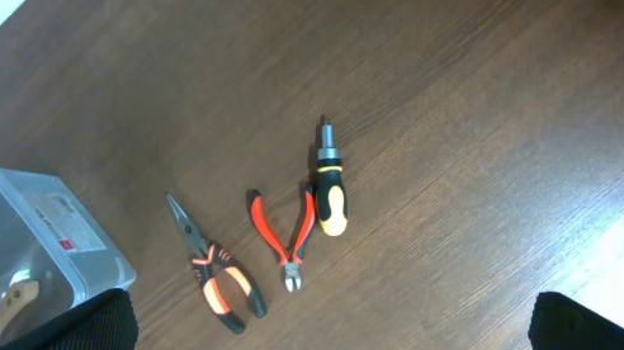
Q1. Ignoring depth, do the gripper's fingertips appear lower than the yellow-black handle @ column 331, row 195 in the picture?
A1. Yes.

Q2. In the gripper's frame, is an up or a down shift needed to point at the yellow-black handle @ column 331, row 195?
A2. The gripper should go down.

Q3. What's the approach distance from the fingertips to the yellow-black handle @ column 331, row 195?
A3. Close to 0.279 m.

